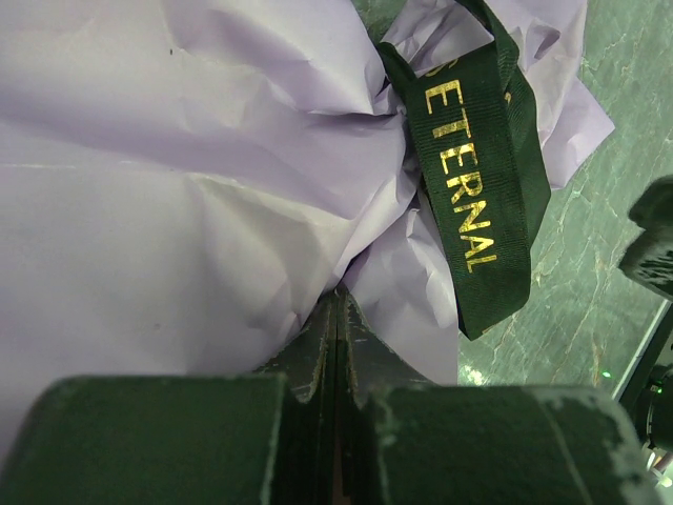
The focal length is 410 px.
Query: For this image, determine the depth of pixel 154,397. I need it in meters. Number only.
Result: 0.033
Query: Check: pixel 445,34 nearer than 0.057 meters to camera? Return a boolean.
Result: False
